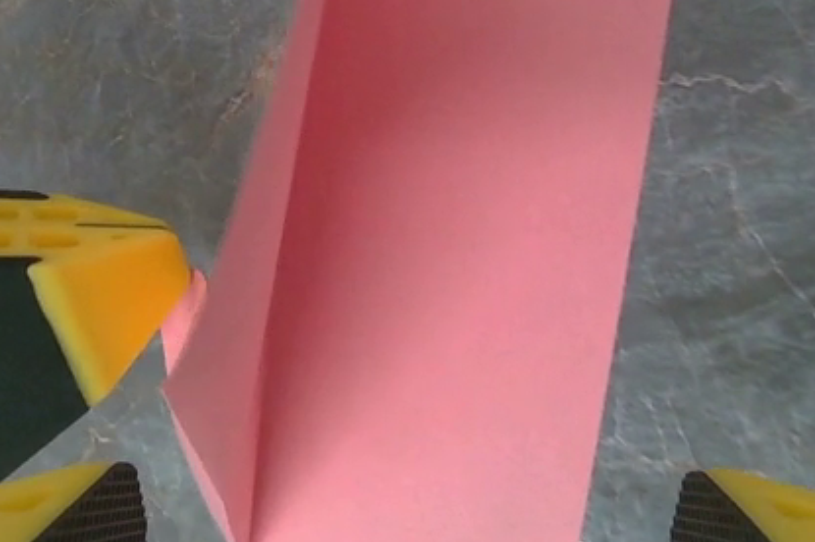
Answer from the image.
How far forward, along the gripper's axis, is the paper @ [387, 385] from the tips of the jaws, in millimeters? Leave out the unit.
77
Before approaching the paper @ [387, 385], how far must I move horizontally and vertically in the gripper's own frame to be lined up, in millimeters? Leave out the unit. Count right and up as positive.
-5, -44
